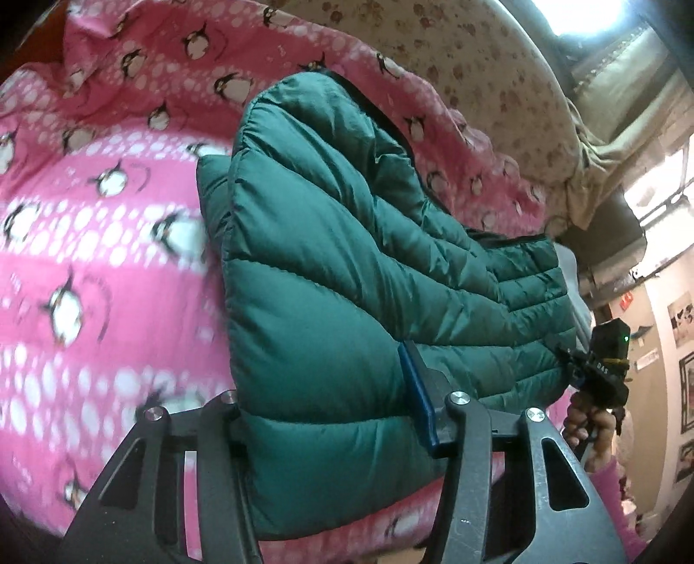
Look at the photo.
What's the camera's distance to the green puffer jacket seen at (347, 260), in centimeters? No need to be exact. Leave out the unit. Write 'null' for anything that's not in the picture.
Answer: 10
